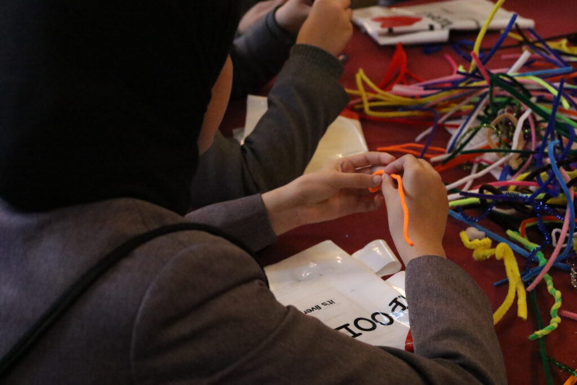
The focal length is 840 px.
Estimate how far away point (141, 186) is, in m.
0.766
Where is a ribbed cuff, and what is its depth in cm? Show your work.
Pixel: (318, 58)
Opposite edges: (293, 45), (343, 71)
Apparent span = sqrt((343 - 293)^2 + (71 - 45)^2) = 56 px
Actual span ≈ 8.0 cm
Depth = focal length * actual span / apparent span = 840 * 8.0 / 56 = 120.0 cm
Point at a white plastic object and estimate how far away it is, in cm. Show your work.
Pixel: (342, 293)
Opposite edges: (266, 266), (408, 325)
Apparent span = sqrt((408 - 266)^2 + (325 - 266)^2) = 154 px
Actual span ≈ 17.7 cm
Depth = focal length * actual span / apparent span = 840 * 17.7 / 154 = 96.5 cm
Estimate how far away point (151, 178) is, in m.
0.774
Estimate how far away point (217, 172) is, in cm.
111.6
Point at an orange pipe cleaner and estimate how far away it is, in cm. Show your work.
Pixel: (402, 203)
Opposite edges: (381, 169), (413, 245)
Apparent span = sqrt((413 - 381)^2 + (245 - 169)^2) = 82 px
Actual span ≈ 9.1 cm
Depth = focal length * actual span / apparent span = 840 * 9.1 / 82 = 93.2 cm
